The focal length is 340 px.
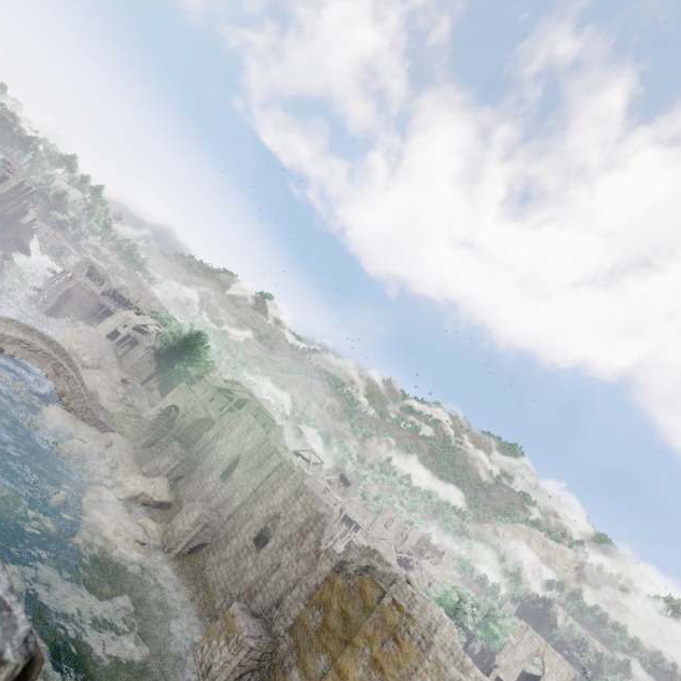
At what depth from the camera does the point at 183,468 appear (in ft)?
112

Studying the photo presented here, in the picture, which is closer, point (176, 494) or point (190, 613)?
point (190, 613)

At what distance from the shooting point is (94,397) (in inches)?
1451

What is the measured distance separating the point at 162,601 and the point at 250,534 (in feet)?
22.1

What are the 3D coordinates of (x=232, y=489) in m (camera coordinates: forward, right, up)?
(30.72, -9.70, -13.40)

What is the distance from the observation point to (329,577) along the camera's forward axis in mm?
21995

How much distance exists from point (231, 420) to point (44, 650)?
22.3 meters

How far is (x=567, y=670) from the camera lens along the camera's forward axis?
35056mm

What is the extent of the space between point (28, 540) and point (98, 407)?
20291 millimetres

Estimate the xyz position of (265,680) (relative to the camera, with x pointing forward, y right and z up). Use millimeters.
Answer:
(19811, -4345, -19688)

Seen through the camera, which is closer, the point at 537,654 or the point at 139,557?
the point at 139,557

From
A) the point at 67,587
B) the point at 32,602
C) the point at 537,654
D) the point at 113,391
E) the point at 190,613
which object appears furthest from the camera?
the point at 113,391

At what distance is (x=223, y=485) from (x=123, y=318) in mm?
57156

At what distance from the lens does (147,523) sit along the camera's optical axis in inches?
1043

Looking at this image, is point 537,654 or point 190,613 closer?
point 190,613

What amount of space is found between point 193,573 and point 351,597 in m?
12.9

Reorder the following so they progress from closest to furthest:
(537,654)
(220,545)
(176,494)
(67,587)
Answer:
(67,587), (220,545), (176,494), (537,654)

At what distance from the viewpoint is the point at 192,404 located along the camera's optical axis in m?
41.0

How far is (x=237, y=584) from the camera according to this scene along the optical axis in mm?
24508

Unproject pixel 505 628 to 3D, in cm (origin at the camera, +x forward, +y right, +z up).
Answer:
(4696, 2258, -3953)

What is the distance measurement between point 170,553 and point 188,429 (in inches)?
604

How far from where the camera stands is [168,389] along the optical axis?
6480 centimetres

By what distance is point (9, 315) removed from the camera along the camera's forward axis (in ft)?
155
